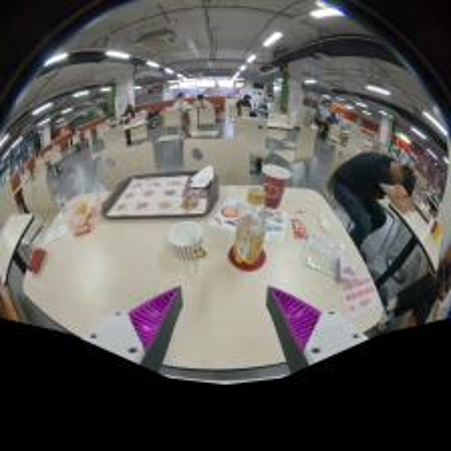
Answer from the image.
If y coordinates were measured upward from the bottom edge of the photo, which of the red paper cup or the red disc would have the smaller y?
the red disc
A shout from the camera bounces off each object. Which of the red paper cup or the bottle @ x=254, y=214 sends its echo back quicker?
the bottle
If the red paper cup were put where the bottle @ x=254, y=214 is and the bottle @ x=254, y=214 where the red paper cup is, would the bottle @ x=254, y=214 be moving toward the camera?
no
